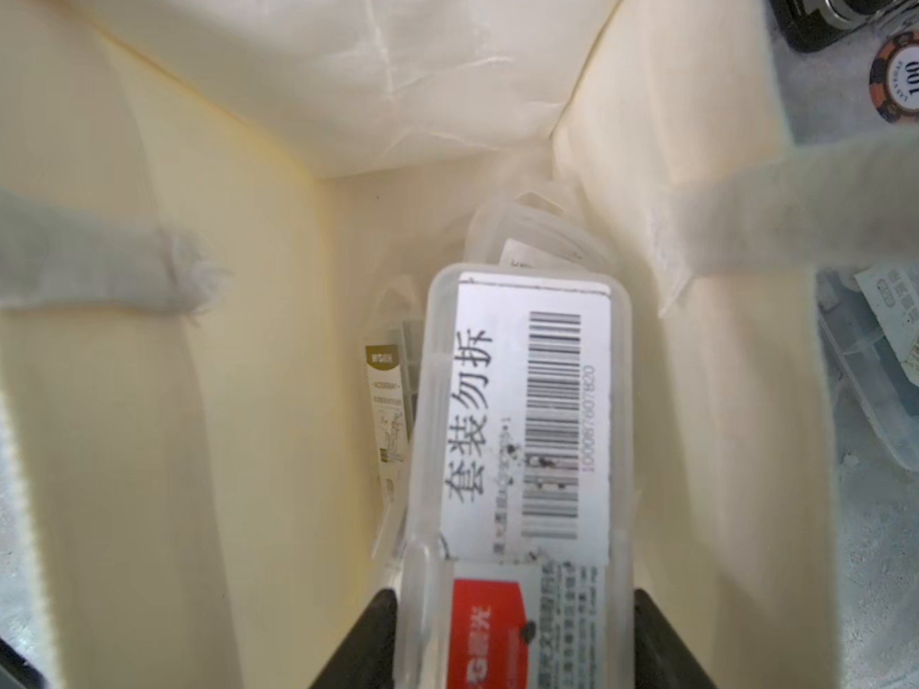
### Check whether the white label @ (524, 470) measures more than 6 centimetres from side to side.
no

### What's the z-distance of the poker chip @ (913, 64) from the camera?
approx. 22.1 centimetres

